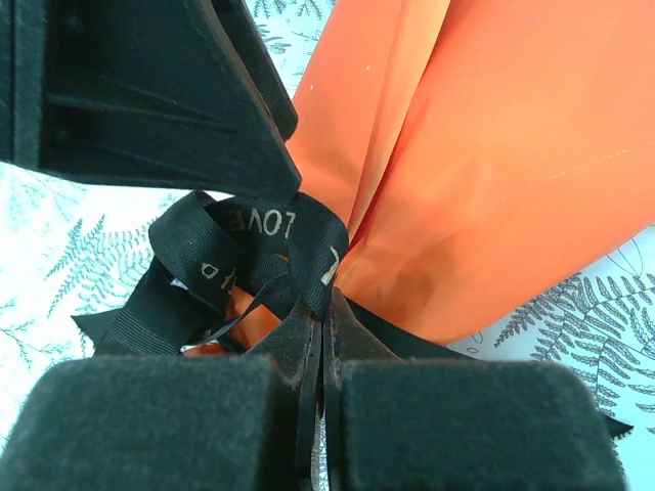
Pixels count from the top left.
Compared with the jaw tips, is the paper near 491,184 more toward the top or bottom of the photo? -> Top.
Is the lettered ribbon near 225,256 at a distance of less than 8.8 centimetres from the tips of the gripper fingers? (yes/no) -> Yes.
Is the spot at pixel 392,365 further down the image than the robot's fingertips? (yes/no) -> Yes.
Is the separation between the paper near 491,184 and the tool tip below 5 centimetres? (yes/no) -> No.
